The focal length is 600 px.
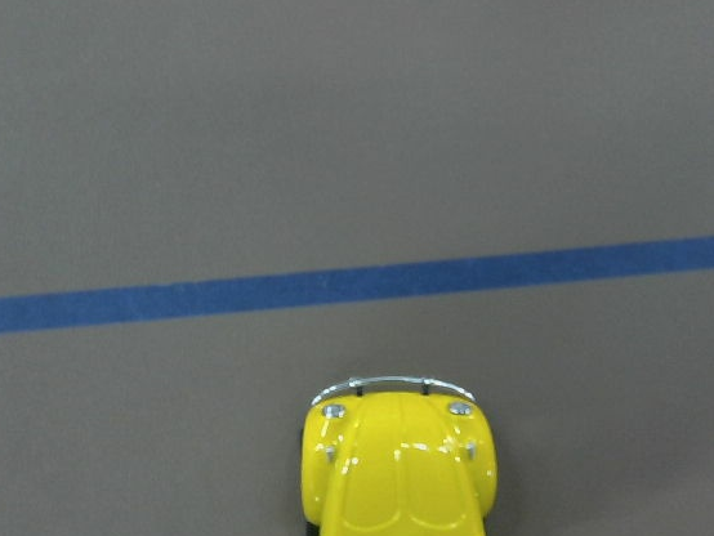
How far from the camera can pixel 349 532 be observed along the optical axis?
0.384 feet

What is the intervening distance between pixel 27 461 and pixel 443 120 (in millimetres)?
152

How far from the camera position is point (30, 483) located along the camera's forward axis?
154 millimetres

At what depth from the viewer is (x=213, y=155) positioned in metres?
0.18

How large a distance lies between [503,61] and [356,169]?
6.0 centimetres

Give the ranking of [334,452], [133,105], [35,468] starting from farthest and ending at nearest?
[133,105]
[35,468]
[334,452]

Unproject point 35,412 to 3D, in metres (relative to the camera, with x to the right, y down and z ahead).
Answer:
(-0.086, 0.039, 0.158)

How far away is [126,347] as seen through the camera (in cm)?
16.4

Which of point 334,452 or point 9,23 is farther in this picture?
point 9,23

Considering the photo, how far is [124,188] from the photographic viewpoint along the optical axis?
17.3cm

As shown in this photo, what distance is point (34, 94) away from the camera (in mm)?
177

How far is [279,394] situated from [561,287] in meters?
0.09

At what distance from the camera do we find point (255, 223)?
0.17m

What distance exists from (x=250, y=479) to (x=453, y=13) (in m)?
0.15

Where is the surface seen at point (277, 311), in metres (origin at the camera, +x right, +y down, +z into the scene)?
(-0.023, 0.012, 0.170)

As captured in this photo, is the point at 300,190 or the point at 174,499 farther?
the point at 300,190

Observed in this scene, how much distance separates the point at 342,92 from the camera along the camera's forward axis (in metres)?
0.19

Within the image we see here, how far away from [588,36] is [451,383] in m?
0.12

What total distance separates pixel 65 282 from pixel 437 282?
0.10 meters

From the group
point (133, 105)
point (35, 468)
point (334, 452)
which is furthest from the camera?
point (133, 105)

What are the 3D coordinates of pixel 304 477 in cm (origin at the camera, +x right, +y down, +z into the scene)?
(-1.2, 4.7, 13.4)

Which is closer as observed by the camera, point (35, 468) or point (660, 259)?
point (35, 468)

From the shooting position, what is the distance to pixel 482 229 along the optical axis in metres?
0.18
